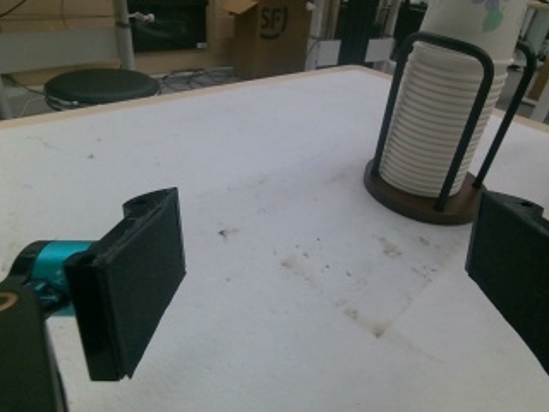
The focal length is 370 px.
At what distance from the camera does the point at (307, 172) appear?
Options: 8 inches | 13 inches | 21 inches | 34 inches
13 inches
Does the camera see the point at (182, 325) from a shorter distance than the point at (277, 124)?
Options: No | Yes
Yes
Which of these two is further from the camera: the point at (155, 110), the point at (196, 301)?
Options: the point at (196, 301) | the point at (155, 110)
the point at (155, 110)
